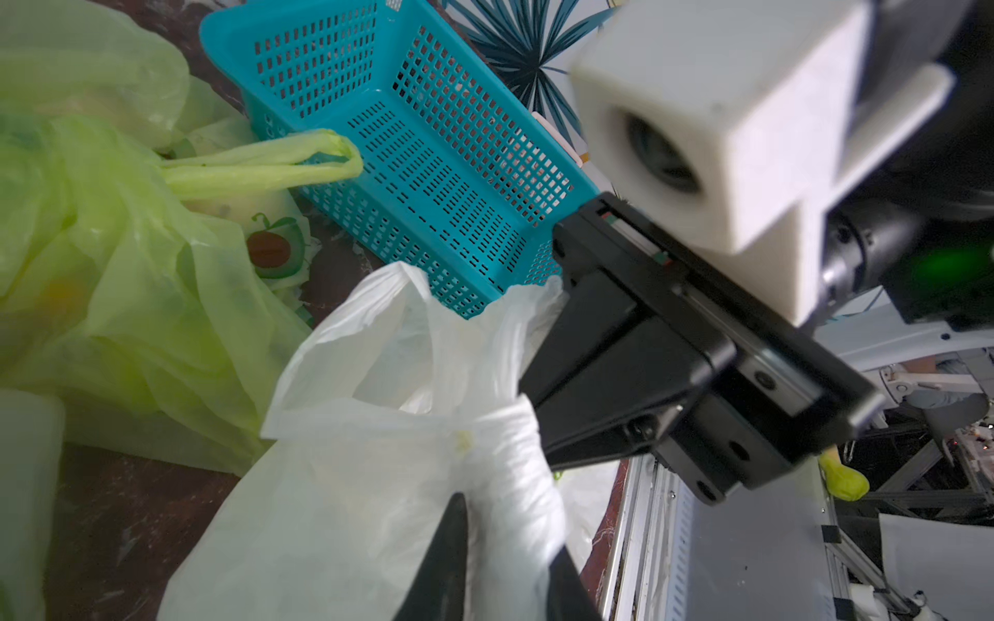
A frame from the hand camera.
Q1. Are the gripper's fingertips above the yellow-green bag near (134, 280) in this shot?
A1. No.

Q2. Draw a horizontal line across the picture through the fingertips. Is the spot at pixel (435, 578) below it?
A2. Yes.

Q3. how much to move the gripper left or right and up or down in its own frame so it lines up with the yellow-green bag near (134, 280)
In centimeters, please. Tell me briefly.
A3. Move 15.1 cm left and 3.3 cm up.

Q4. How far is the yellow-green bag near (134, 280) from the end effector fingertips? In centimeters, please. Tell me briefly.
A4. 17.1 cm in a straight line.

